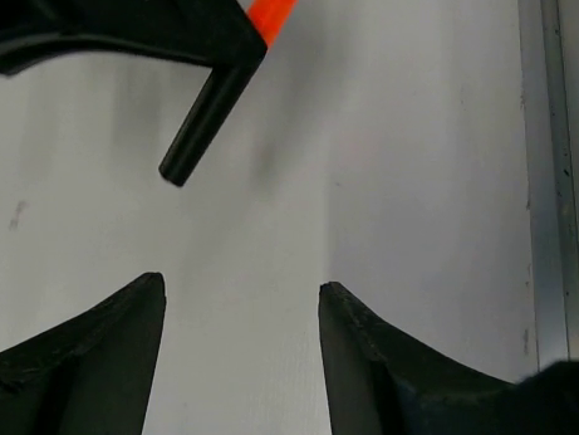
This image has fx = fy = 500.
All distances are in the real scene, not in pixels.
[request] Point x=295, y=131 to point x=118, y=381, how far?
[reply] Approx. 25 cm.
[request] what depth is point x=302, y=120 at
[reply] Approx. 34 cm.
[request] Figure out the depth difference between point x=295, y=131 and the closer point x=112, y=24
[reply] Approx. 14 cm.
